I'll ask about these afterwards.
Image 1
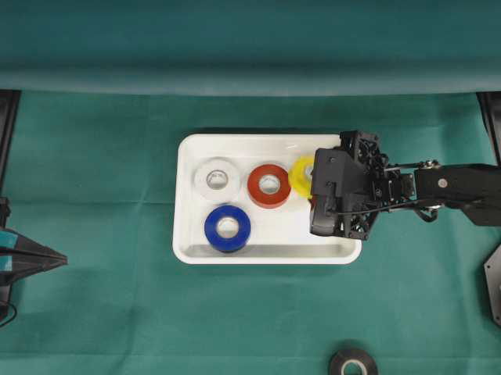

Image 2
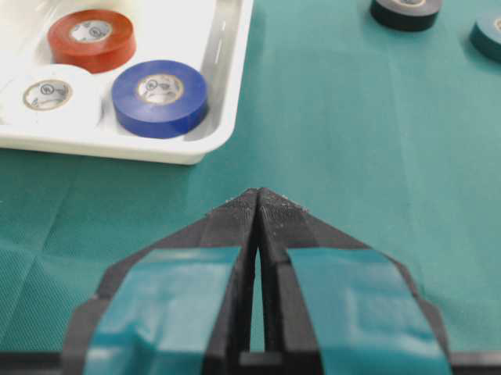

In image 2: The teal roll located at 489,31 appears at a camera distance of 37.7 cm.
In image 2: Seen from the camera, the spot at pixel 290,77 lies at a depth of 34.9 cm.
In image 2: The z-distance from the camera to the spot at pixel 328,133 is 31.3 cm.
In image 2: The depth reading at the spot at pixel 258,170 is 28.7 cm.
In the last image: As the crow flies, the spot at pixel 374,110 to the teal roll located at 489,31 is 13.0 cm.
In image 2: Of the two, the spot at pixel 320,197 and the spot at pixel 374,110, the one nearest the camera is the spot at pixel 320,197.
